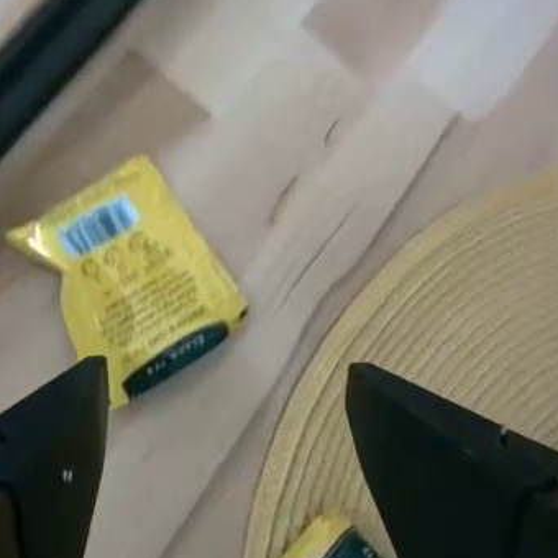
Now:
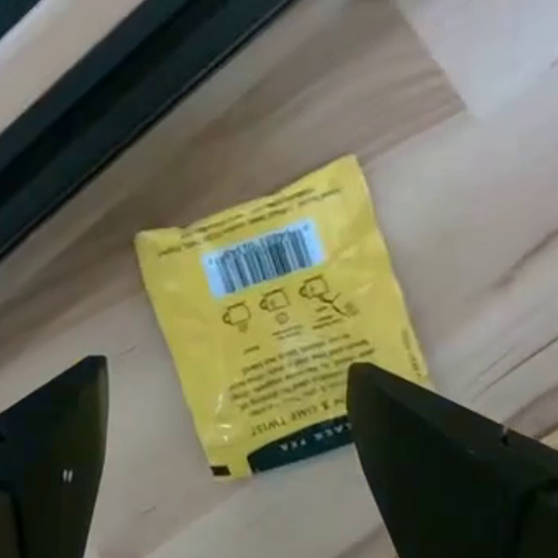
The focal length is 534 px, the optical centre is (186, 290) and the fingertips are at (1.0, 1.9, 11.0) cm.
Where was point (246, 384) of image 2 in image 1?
[109, 321]
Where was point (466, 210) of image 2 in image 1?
[229, 175]
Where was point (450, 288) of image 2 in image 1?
[235, 227]
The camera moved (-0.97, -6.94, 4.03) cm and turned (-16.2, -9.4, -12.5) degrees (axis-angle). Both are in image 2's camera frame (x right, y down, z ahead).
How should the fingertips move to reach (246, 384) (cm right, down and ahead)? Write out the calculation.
In image 1: (109, 321)
Lens distortion: small
Corrected for the turn = (109, 321) rotated by (16.2, 9.4, 12.5) degrees = (208, 161)
Shift in y = 161 - 384 = -223 px
Pixels from centre = 161 - 290 = -129 px
Depth = (focal length * move down - pixels from centre * move ahead) / shift = (534 * (-6.94) - (-129) * 4.03) / (-223) = (-3705.96 - (-519.87)) / (-223) = -3186.09 / (-223) = 14.3 cm
Right of the camera = (x - centre x) * depth / focal length = (246 - 186) * 14.3 / 534 = 1.6 cm
Down from the camera = (y - centre y) * depth / focal length = (384 - 290) * 14.3 / 534 = 2.5 cm
From the fingertips = (right, down, depth) - fingertips = (1.6, 2.5, 14.3) - (1.0, 1.9, 11.0) = (0.6, 0.6, 3.3) cm
Between the fingers? no
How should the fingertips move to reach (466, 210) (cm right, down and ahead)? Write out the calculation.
In image 1: (229, 175)
Lens distortion: small
Corrected for the turn = (229, 175) rotated by (16.2, 9.4, 12.5) degrees = (375, 21)
Shift in y = 21 - 210 = -189 px
Pixels from centre = 21 - 290 = -269 px
Depth = (focal length * move down - pixels from centre * move ahead) / shift = (534 * (-6.94) - (-269) * 4.03) / (-189) = (-3705.96 - (-1084.07)) / (-189) = -2621.89 / (-189) = 13.9 cm
Right of the camera = (x - centre x) * depth / focal length = (466 - 186) * 13.9 / 534 = 7.3 cm
Down from the camera = (y - centre y) * depth / focal length = (210 - 290) * 13.9 / 534 = -2.1 cm
From the fingertips = (right, down, depth) - fingertips = (7.3, -2.1, 13.9) - (1.0, 1.9, 11.0) = (6.3, -4.0, 2.9) cm
Between the fingers? no
